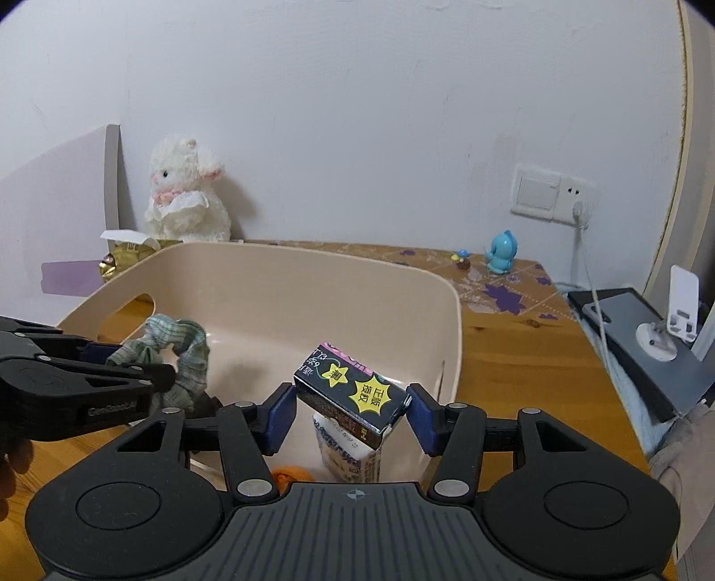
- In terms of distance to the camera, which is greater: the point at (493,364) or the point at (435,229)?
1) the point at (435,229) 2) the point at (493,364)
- 1
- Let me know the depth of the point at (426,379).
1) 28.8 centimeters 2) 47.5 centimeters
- 1
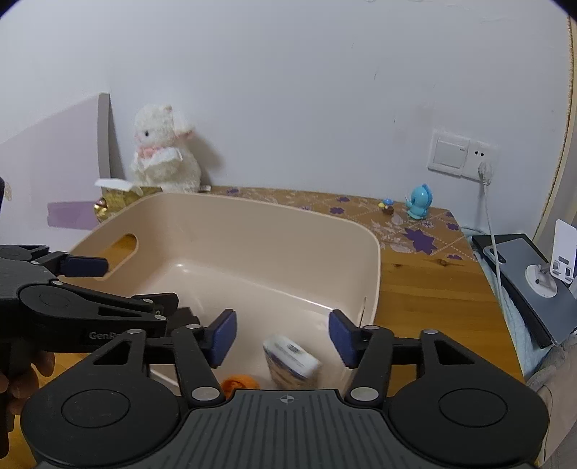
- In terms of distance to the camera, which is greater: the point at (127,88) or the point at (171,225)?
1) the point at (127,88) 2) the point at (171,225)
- 1
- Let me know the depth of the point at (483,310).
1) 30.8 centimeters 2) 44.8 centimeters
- 1
